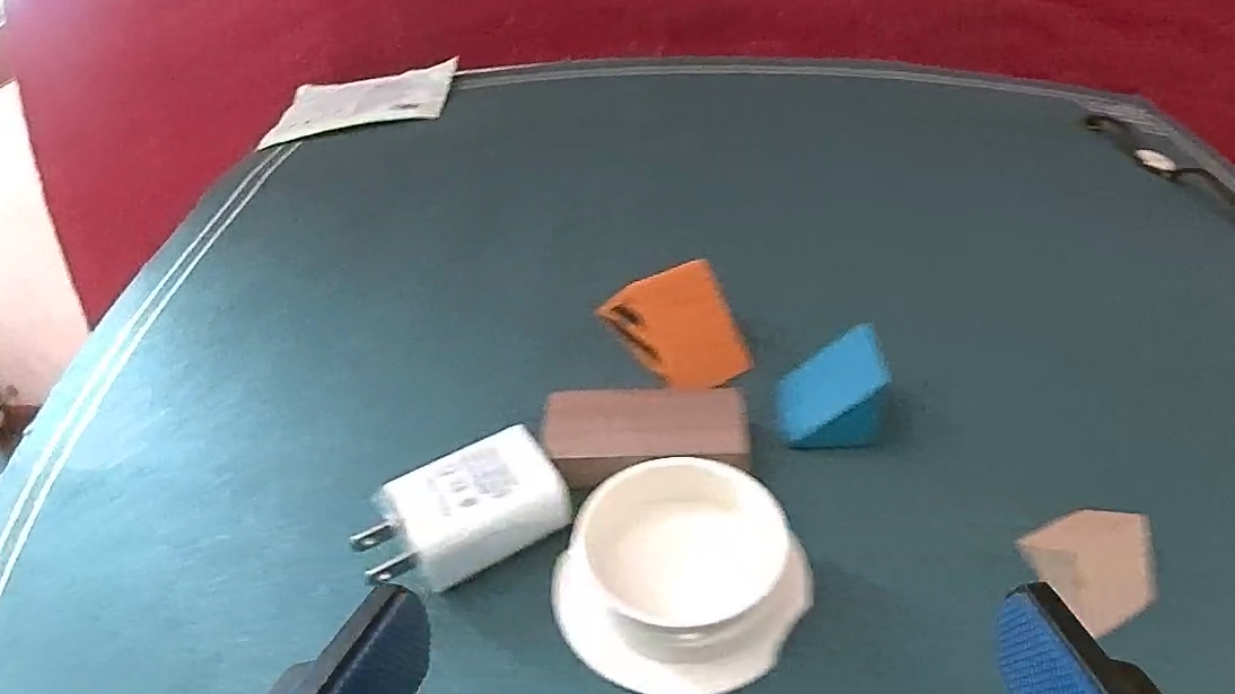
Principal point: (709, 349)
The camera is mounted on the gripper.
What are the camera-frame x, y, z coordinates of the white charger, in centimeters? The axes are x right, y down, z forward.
[-6.1, 3.4, 16.5]
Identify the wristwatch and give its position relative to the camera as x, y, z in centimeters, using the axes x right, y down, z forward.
[32.1, -15.8, 40.5]
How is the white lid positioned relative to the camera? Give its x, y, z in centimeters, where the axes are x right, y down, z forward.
[-0.8, 4.5, 16.0]
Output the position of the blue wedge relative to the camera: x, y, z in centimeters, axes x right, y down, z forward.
[3.6, 0.3, 21.2]
